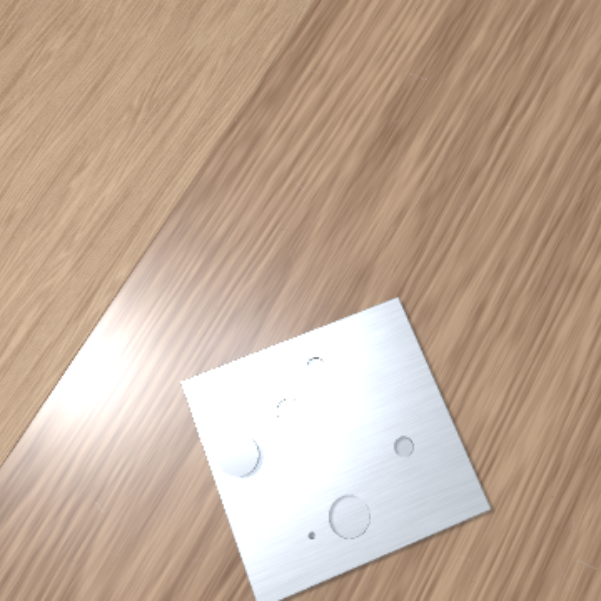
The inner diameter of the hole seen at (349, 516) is 2.6 centimeters.
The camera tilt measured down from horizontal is 75°.
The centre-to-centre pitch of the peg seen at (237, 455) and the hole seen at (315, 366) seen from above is 7.4 centimeters.
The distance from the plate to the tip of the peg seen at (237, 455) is 0.7 centimeters.
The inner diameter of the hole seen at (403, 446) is 1.3 centimeters.
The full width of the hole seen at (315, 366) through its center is 1.2 centimeters.
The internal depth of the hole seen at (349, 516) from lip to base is 0.5 centimeters.
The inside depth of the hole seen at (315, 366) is 0.5 centimeters.
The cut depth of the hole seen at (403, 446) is 0.5 centimeters.
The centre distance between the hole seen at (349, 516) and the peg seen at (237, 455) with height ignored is 7.8 centimeters.
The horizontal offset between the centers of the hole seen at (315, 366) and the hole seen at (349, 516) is 9.5 centimeters.
